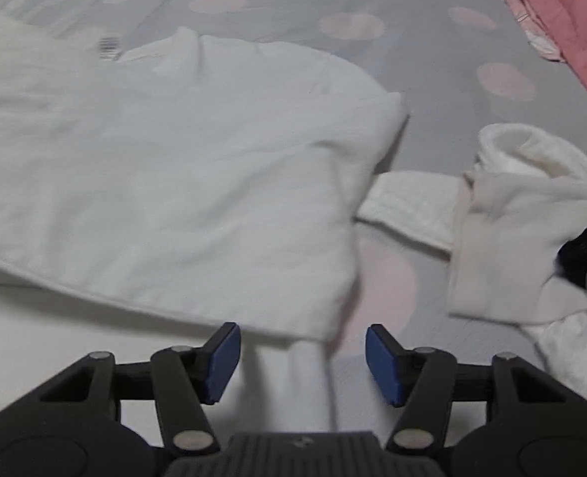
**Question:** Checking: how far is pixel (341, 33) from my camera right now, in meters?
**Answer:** 0.337 m.

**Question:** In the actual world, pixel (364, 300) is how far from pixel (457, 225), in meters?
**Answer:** 0.071 m.

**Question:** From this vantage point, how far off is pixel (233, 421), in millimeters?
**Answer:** 164 mm.

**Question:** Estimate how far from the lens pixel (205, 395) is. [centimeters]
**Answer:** 9.4 cm.

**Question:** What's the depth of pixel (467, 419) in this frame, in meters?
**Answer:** 0.148 m.

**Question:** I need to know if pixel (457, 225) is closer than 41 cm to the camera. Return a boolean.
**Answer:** True

